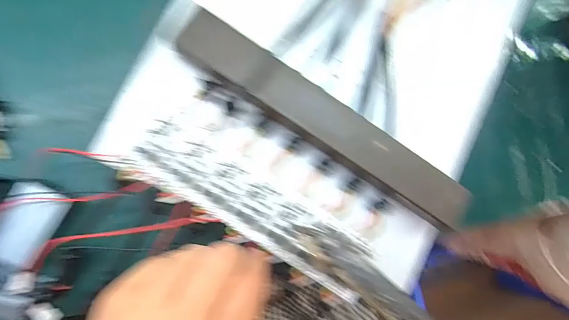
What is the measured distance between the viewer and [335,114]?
20.3cm

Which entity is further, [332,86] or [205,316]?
[332,86]

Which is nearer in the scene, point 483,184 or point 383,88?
point 383,88

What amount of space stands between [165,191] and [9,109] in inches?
5.04

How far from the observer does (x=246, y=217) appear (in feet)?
0.675

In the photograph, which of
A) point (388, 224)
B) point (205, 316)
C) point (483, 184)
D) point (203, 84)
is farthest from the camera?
point (483, 184)

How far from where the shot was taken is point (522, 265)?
60.8 centimetres

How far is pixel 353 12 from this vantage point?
223 millimetres

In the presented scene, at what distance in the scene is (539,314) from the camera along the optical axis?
85.7cm

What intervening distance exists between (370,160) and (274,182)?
6.2 centimetres

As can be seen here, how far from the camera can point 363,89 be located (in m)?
0.226

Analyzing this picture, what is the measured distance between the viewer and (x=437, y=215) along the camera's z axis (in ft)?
0.681

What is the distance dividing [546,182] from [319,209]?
21.3cm

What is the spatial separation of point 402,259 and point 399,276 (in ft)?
0.038

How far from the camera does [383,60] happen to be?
227 millimetres

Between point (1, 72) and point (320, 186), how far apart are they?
231 mm

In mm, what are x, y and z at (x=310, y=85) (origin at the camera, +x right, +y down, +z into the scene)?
(16, -46, 202)

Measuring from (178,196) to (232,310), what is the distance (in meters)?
0.081

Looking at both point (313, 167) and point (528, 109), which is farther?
point (528, 109)

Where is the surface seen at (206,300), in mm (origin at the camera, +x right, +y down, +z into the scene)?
(-34, 61, 141)

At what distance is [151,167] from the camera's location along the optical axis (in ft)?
0.650

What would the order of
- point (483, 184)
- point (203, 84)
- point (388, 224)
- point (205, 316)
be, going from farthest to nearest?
point (483, 184) > point (388, 224) > point (203, 84) > point (205, 316)

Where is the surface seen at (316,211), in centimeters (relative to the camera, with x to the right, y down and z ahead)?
(2.1, 3.4, 21.2)
